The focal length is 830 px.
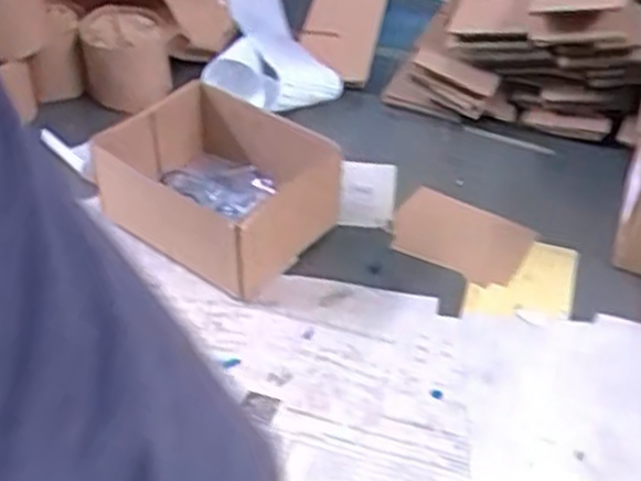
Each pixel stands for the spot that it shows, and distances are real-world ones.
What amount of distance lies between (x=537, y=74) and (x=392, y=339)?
39.0cm

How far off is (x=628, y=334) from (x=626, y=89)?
0.31 metres

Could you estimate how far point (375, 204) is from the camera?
833mm

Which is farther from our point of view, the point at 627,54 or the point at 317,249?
the point at 627,54

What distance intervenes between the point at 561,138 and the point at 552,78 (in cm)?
6.7

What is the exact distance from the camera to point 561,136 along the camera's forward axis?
0.93 meters

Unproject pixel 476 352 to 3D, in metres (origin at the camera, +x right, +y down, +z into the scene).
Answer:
(0.130, 0.093, 0.690)

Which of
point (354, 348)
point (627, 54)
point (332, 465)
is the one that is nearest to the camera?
point (332, 465)

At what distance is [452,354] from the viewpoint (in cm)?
68.9

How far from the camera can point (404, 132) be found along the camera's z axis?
93.8 centimetres

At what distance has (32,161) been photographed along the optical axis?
0.22 meters

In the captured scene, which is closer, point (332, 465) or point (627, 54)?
point (332, 465)

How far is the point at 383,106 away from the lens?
0.95 meters

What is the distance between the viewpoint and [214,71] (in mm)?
990

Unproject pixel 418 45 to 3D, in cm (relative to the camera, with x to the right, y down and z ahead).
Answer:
(11.6, -23.0, 97.8)

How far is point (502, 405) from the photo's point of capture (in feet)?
2.14

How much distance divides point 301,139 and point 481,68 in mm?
297

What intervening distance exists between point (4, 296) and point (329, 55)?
900mm

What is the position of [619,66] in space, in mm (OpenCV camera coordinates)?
(316, -184, 876)

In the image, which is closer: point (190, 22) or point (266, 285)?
point (266, 285)

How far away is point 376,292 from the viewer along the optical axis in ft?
2.46

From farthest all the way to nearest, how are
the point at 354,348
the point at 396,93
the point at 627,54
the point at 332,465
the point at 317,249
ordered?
the point at 396,93 > the point at 627,54 > the point at 317,249 > the point at 354,348 > the point at 332,465

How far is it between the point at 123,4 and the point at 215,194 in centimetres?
28.7
